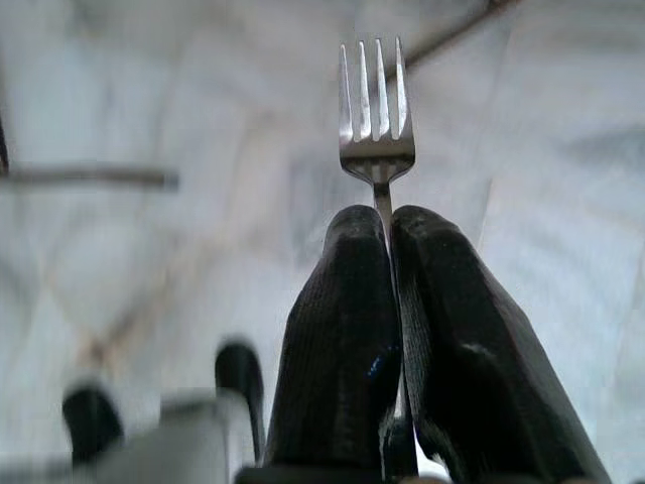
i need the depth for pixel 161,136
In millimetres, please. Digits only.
763
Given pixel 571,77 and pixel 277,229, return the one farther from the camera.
pixel 571,77
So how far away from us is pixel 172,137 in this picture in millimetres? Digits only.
759
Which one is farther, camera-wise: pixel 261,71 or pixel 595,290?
pixel 261,71
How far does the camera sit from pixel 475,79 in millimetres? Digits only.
792
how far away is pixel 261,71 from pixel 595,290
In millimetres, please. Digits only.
728
